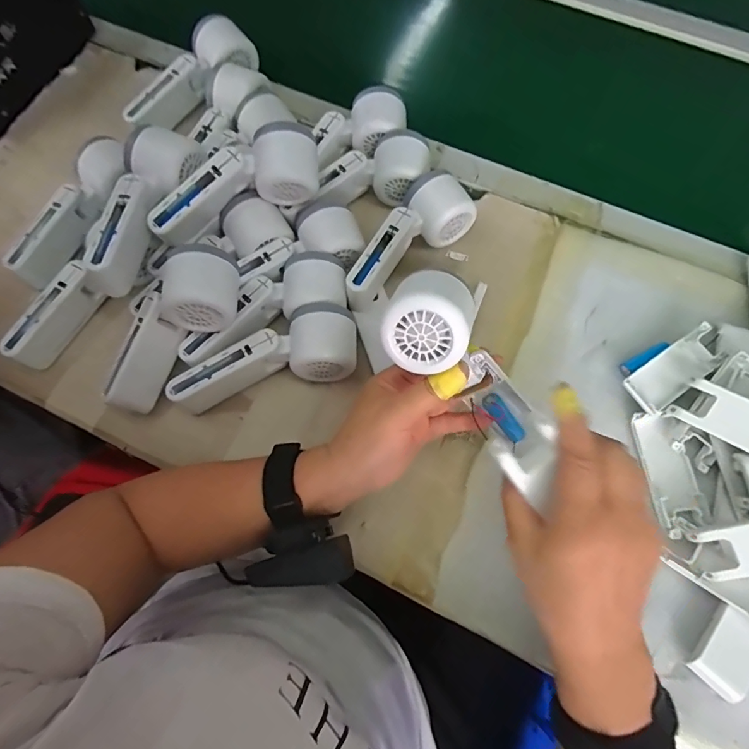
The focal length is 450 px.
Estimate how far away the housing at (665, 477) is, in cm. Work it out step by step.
Edges: (646, 414), (682, 539)
Physical size ≈ 11.3 cm
Size in pixels = √((682 - 646)² + (539 - 414)²) = 130 px
Distance = focal length · physical size / size in pixels = 450 · 11.3 / 130 = 39.1 cm
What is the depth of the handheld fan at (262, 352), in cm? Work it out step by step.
Edges: (167, 384), (357, 339)
Physical size ≈ 17.5 cm
Size in pixels = √((357 - 167)² + (384 - 339)²) = 195 px
Distance = focal length · physical size / size in pixels = 450 · 17.5 / 195 = 40.4 cm
